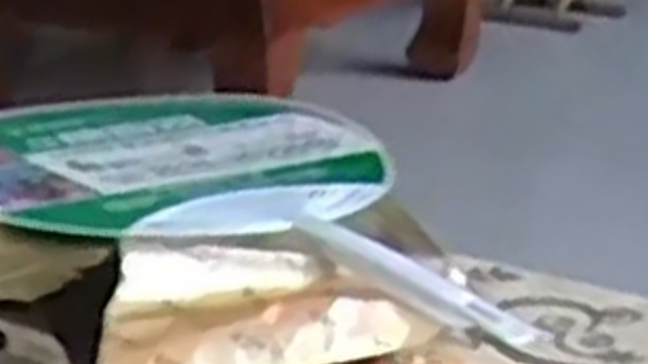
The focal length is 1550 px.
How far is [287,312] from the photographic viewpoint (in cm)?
62.5

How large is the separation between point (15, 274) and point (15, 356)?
0.054m

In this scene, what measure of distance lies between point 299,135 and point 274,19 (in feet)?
5.406

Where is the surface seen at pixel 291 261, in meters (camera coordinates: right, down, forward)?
(-0.013, 0.031, 0.595)

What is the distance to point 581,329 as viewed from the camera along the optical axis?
2.382 feet

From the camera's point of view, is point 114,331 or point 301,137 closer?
point 114,331

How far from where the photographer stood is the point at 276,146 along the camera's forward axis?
0.713 metres

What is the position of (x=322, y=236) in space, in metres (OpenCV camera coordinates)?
(-0.001, 0.021, 0.600)

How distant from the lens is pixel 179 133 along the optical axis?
0.735 metres

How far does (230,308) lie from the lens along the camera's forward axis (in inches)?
22.56

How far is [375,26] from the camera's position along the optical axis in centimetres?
286.0

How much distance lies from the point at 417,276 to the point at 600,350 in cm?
17.3

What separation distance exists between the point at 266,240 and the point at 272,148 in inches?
4.39

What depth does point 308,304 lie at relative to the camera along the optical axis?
630mm

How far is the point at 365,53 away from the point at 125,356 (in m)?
2.435

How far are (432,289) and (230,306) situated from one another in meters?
0.074

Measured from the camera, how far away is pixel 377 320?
65.1 cm

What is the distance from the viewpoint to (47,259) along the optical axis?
0.576m

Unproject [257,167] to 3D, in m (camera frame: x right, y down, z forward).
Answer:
(-0.029, -0.007, 0.685)
